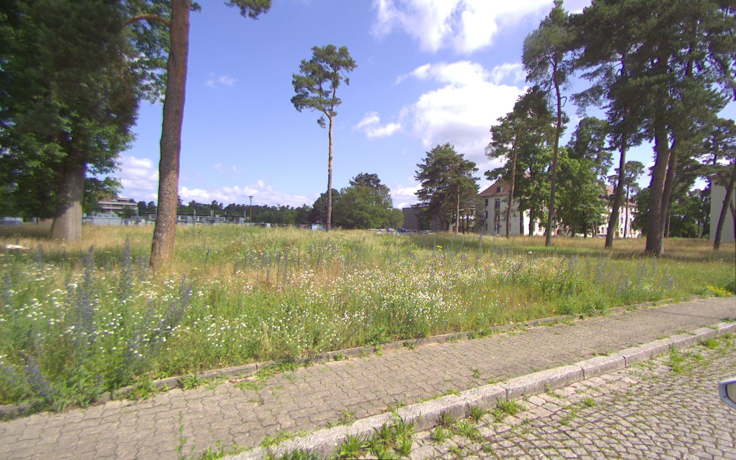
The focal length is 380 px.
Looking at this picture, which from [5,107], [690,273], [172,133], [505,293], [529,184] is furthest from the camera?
[529,184]

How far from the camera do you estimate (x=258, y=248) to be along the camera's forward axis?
535 inches

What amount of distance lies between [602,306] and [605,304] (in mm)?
211

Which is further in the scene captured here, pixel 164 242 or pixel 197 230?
pixel 197 230

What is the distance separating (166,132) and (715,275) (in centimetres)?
1615

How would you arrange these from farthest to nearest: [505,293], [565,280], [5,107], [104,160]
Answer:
[104,160], [5,107], [565,280], [505,293]

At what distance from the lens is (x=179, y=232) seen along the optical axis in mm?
25116

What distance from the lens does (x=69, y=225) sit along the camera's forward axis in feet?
67.2

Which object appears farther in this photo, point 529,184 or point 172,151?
point 529,184

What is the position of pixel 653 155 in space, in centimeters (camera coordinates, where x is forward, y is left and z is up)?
(2099, -1570, 412)

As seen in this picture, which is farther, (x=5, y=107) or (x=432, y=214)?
(x=432, y=214)

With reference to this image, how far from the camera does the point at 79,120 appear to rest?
64.9 feet

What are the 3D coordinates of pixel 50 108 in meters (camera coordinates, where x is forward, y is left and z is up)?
(9.62, 8.16, 3.04)

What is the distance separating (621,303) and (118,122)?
43.7ft

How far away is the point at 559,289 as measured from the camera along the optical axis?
7.04 metres

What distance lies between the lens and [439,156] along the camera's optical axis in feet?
188

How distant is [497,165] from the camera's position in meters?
59.8

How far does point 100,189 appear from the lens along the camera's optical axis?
22.1m

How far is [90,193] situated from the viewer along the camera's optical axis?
21.7m

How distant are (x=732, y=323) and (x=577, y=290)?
99.8 inches

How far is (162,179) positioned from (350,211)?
65.2 meters

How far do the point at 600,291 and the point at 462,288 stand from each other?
3.04m

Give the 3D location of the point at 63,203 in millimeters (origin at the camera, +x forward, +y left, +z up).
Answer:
(20296, 16523, 1502)
